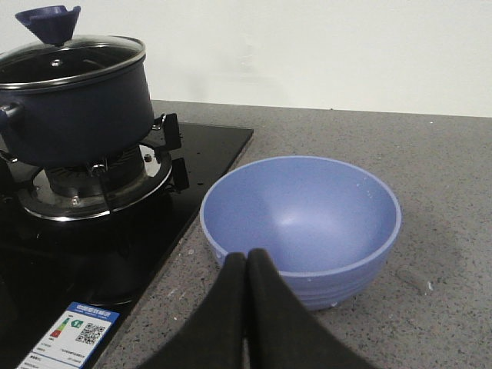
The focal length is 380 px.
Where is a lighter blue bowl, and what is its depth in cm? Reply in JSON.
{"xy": [325, 219], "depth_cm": 35.2}
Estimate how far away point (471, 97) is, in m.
0.56
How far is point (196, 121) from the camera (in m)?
0.62
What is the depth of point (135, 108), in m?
0.40
